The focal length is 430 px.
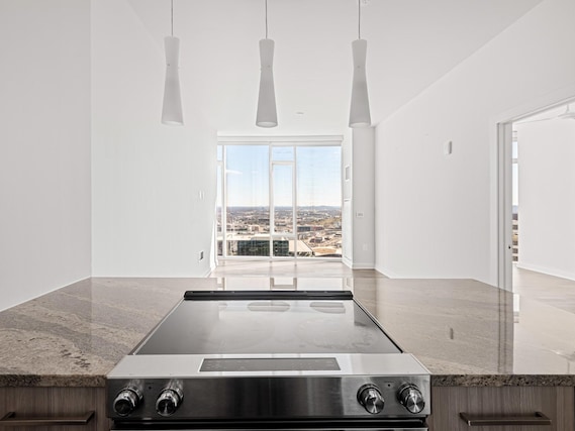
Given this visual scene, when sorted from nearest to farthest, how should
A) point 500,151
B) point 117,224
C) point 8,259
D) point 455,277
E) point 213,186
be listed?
point 8,259 → point 117,224 → point 500,151 → point 455,277 → point 213,186

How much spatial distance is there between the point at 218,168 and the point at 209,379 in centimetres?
810

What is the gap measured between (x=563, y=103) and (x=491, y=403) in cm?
257

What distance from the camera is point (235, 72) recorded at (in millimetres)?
4439

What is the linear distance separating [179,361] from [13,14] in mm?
1338

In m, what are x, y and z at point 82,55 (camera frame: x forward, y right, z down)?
(2.00, -0.97, -0.76)

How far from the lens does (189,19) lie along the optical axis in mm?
3160

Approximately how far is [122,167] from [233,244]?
6.29 meters

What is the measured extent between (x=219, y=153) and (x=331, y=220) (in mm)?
2692

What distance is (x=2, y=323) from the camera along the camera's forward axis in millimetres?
1223

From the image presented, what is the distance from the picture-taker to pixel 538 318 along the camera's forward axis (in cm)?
130

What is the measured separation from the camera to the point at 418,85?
5.07 meters

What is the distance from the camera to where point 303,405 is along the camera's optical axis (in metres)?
0.87

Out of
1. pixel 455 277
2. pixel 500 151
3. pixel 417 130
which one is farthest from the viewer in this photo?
pixel 417 130

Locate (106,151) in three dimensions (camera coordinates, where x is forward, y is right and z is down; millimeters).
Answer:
(2408, -1023, -360)

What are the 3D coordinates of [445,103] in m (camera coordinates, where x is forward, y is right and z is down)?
(4.72, 1.70, -1.21)

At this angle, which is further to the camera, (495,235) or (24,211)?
(495,235)

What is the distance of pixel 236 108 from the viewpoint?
6118 millimetres

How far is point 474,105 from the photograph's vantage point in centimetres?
402

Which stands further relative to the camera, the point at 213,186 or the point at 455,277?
the point at 213,186

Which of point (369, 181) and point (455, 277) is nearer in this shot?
point (455, 277)

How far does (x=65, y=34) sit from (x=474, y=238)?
11.8 feet

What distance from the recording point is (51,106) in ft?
5.58
